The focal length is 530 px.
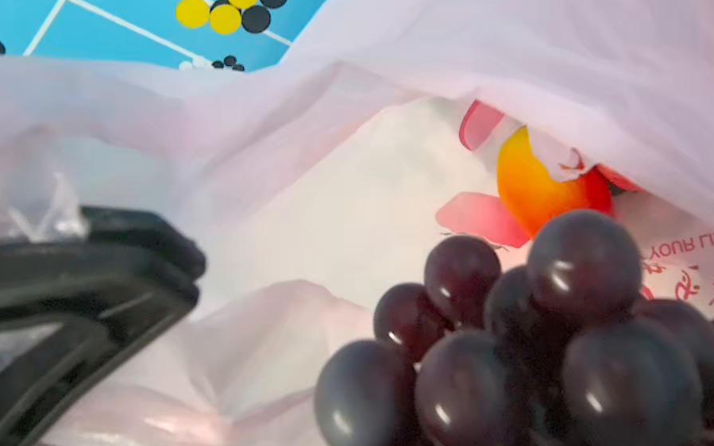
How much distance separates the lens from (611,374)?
0.244 ft

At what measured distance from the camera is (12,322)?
8.6 centimetres

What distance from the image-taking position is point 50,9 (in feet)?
1.447

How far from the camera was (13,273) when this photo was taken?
0.079m

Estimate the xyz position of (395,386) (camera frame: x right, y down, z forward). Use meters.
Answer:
(0.007, 0.024, 0.089)

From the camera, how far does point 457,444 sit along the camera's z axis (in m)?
0.081

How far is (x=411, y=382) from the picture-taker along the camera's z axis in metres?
0.090

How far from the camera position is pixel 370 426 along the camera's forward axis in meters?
0.088

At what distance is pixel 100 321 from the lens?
90 mm

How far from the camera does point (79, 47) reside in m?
0.470
